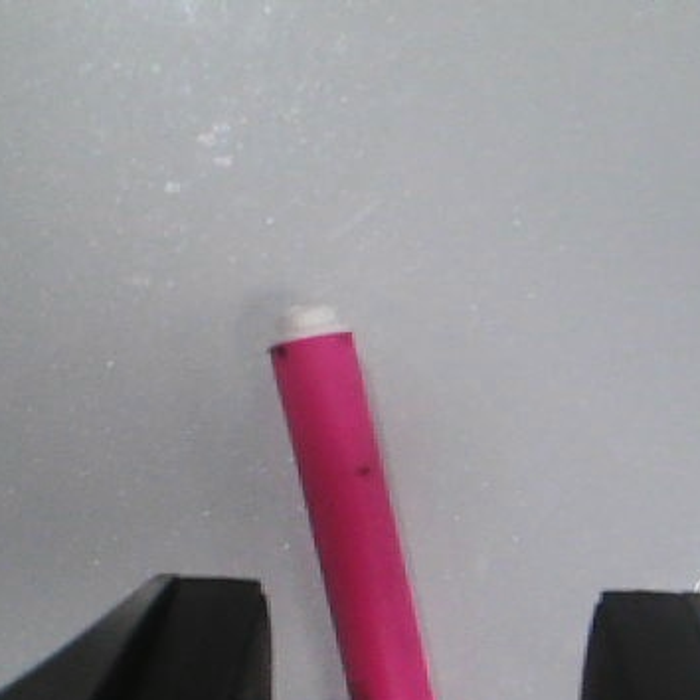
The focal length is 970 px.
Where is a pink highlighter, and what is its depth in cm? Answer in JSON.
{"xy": [317, 360], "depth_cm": 16.6}
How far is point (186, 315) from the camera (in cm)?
18.1
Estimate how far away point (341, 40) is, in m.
0.182
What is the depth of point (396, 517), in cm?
18.4
